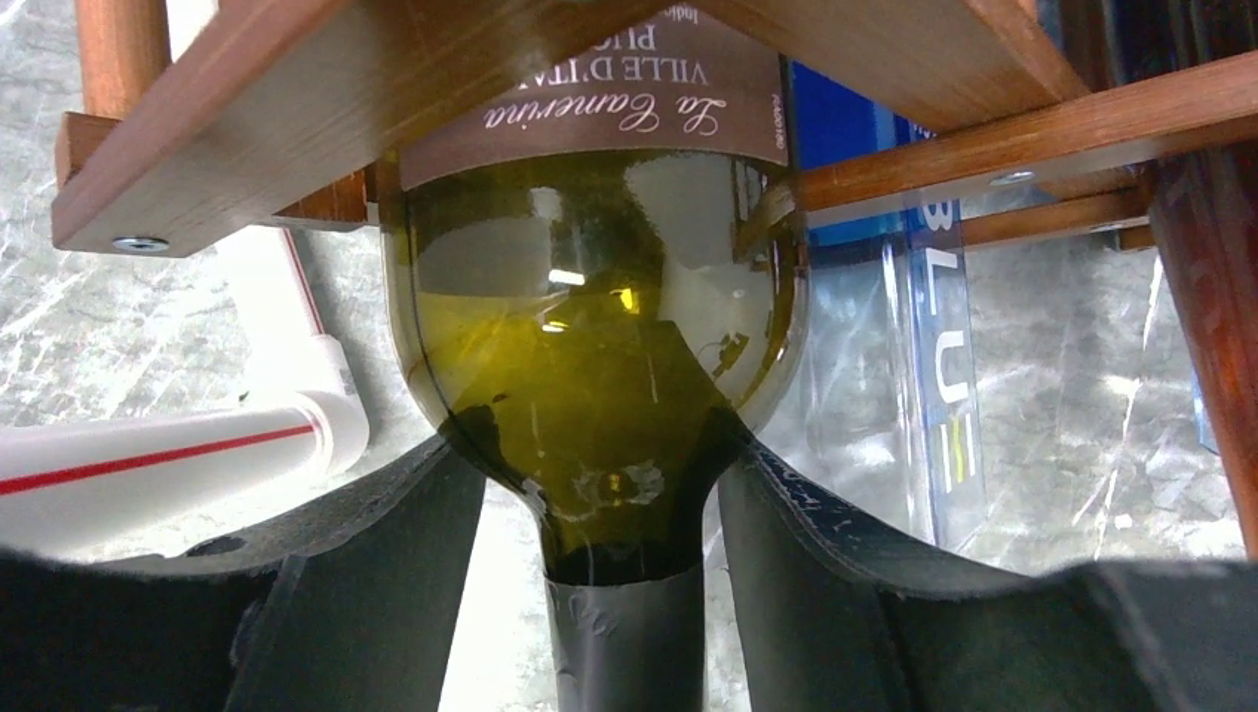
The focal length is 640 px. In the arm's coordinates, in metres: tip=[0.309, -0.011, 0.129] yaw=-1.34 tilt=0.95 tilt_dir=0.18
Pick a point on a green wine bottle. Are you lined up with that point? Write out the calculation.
Green wine bottle: pixel (594, 341)
Spot straight below the gripper: (601, 435)
Error right in the picture ≈ -0.003 m
Error up in the picture ≈ 0.016 m
Picture right, in the arm's axes = (cos(yaw), sin(yaw)) = (cos(-1.34), sin(-1.34)) = (0.229, -0.973)
Picture up, in the arm's axes = (-sin(yaw), cos(yaw)) = (0.973, 0.229)
Move = error right * picture right + error up * picture up = -0.003 * (0.229, -0.973) + 0.016 * (0.973, 0.229) = (0.015, 0.007) m
Target = tip + move = (0.309, -0.011) + (0.015, 0.007) = (0.324, -0.004) m
Distance to move = sqrt(0.015^2 + 0.007^2) = 0.017 m
Lined up (within 0.02 m)? 0.017 < 0.02, so yes
